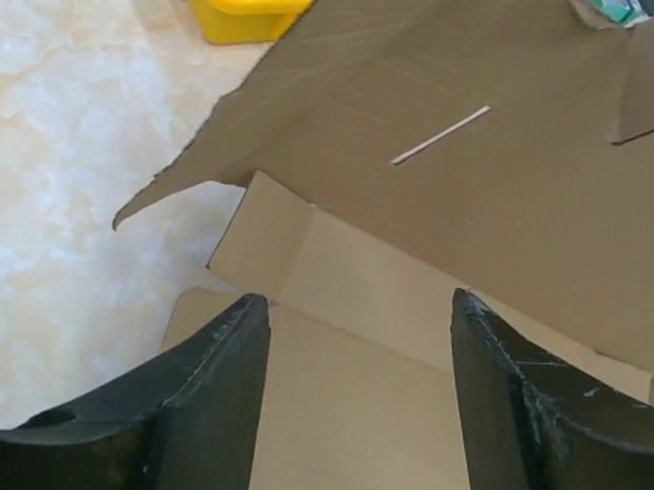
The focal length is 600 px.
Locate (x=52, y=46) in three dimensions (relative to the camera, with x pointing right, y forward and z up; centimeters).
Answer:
(-17.1, 37.5, 12.4)

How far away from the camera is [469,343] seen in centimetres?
12.1

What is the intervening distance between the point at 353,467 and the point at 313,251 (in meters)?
0.122

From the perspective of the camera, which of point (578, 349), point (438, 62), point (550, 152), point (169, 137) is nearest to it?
point (438, 62)

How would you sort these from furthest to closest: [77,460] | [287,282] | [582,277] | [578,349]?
[578,349], [582,277], [287,282], [77,460]

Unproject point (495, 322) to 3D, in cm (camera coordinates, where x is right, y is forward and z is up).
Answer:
(3.4, 11.9, -1.5)

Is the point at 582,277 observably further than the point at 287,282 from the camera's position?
Yes

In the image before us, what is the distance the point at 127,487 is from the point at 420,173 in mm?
247

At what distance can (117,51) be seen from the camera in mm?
392

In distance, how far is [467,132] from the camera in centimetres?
26.2

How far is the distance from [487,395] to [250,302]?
2.20 inches

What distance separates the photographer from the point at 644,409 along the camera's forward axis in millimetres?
78

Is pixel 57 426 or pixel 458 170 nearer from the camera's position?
pixel 57 426

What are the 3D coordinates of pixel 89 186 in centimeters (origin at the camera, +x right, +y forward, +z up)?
(-13.8, 35.3, 3.4)

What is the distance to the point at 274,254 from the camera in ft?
1.038

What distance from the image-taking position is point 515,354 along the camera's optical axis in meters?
0.100

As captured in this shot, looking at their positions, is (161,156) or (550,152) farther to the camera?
(161,156)

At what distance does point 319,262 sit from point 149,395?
0.254m

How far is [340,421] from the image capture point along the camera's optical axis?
33.4 centimetres

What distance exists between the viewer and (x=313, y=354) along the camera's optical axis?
0.334m

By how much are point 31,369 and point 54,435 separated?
0.272 meters

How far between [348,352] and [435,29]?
0.199 meters

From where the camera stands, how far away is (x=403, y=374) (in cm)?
35.9
